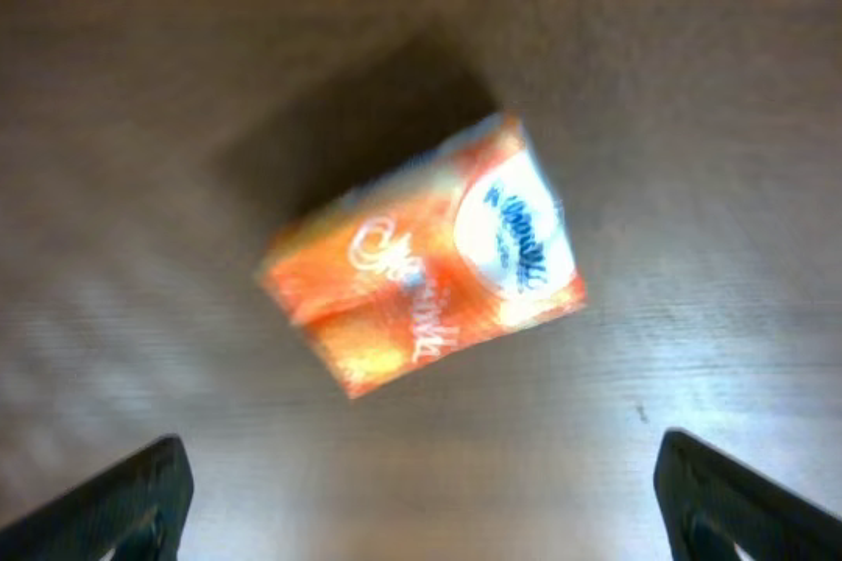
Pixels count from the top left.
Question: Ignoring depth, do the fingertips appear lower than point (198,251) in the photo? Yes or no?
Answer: yes

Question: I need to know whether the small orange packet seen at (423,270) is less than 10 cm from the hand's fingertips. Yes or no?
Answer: yes

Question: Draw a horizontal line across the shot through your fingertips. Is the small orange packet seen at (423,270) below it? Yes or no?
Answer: no

